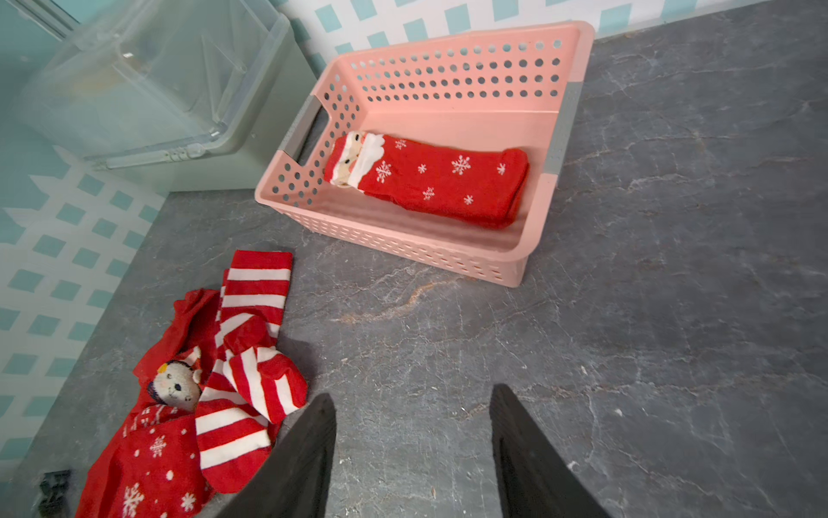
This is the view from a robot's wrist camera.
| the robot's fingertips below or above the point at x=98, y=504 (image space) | above |
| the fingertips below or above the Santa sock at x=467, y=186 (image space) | below |
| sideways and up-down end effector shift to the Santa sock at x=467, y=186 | 6.1 cm to the right; 0.8 cm up |
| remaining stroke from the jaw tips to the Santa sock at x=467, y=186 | 24.0 cm |
